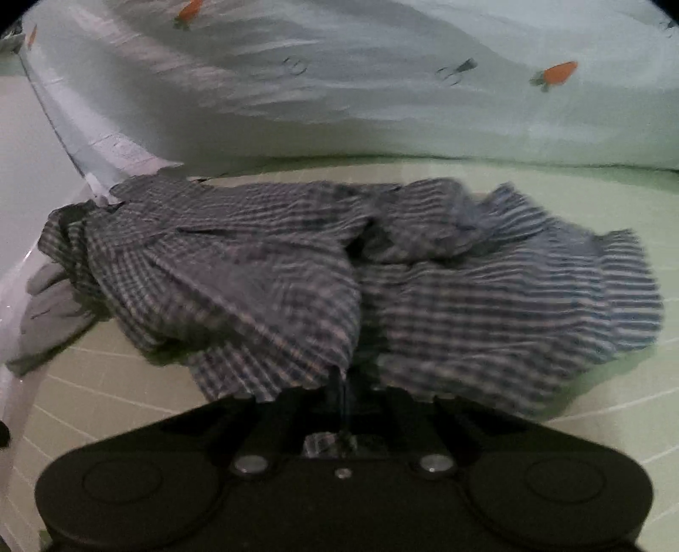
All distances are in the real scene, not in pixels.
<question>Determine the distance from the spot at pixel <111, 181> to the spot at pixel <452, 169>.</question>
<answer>Straight line: 0.639 m.</answer>
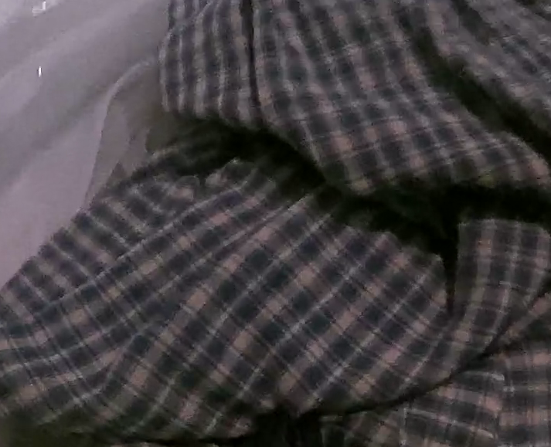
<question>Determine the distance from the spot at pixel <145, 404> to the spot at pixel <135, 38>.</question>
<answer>Straight line: 0.179 m.</answer>
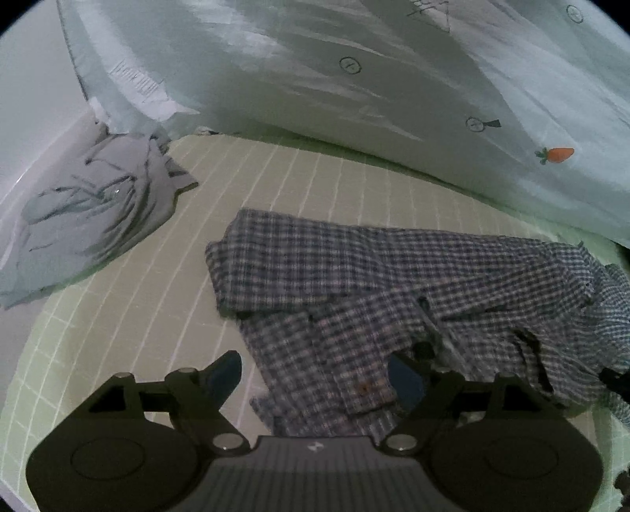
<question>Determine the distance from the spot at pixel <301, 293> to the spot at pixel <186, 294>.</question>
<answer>Straight line: 0.123 m.</answer>
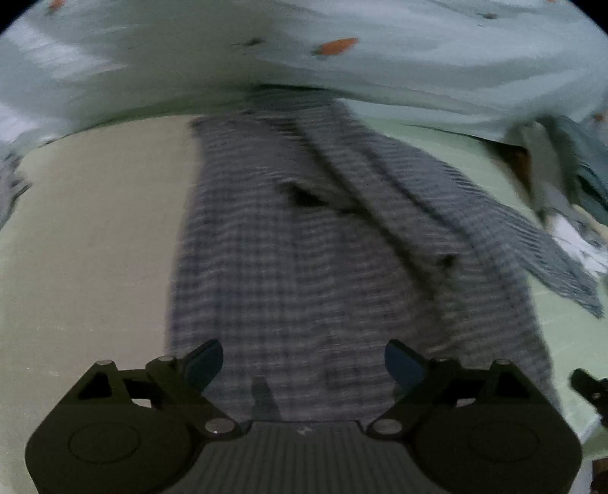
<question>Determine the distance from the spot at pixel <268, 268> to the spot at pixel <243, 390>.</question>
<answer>Straight line: 0.106 m.</answer>
